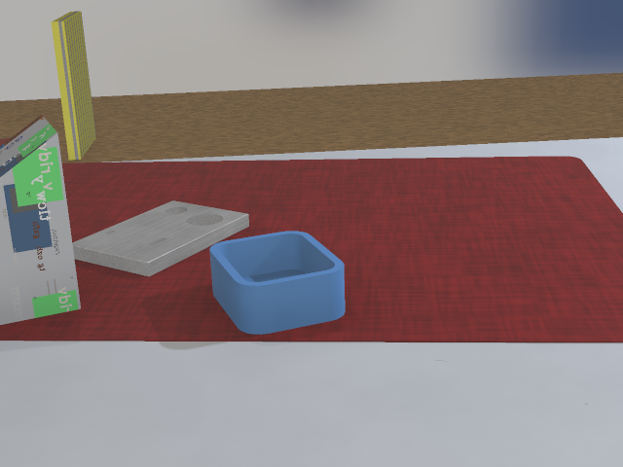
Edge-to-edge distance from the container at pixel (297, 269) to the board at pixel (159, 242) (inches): 2.1 inches
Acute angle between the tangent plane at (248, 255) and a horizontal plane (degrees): 90 deg
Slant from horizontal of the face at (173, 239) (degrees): 0 deg
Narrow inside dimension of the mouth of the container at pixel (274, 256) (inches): 2.3 inches
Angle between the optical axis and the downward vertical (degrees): 70 deg
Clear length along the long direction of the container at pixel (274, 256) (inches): 2.8 inches
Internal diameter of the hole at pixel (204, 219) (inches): 1.1 inches
